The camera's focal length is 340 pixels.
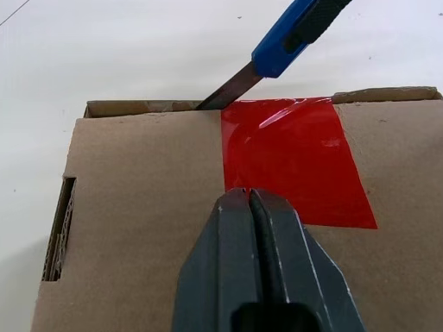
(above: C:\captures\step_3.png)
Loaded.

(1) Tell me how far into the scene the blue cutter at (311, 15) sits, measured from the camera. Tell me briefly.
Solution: Approximately 11.2 cm.
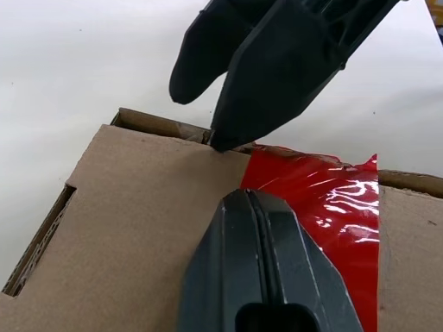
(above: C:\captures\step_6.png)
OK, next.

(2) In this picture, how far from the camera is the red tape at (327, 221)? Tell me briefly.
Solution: The camera is 9.7 cm from the red tape at (327, 221).
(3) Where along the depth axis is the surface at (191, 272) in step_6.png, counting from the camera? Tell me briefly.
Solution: Close to 6.5 cm.
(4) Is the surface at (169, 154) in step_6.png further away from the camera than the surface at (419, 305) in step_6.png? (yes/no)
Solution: Yes
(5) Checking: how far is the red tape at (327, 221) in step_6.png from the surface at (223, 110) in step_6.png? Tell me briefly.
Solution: Straight line: 4.7 cm.
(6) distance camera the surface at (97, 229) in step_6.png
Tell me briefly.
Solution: I'd say 9.4 cm.
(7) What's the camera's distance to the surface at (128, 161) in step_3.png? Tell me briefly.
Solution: 11.6 cm.
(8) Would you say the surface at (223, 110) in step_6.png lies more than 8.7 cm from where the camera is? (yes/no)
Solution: Yes
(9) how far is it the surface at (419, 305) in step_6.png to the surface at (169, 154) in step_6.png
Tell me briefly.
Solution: 8.3 cm or so.
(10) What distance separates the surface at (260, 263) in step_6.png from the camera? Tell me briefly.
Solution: Somewhere near 6.2 cm.
